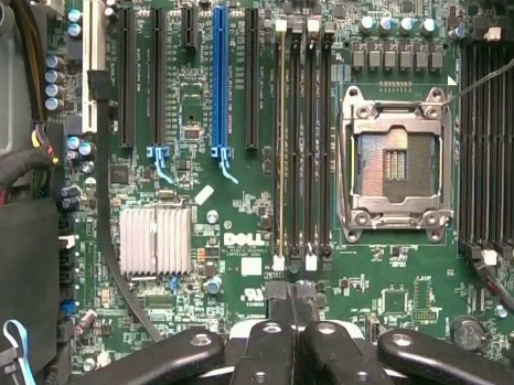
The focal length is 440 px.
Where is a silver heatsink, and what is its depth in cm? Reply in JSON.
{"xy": [154, 234], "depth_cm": 28.5}
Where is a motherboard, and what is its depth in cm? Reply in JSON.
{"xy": [292, 145], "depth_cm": 29.2}
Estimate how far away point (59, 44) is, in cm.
29.0
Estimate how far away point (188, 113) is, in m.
0.292
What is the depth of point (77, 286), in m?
0.292
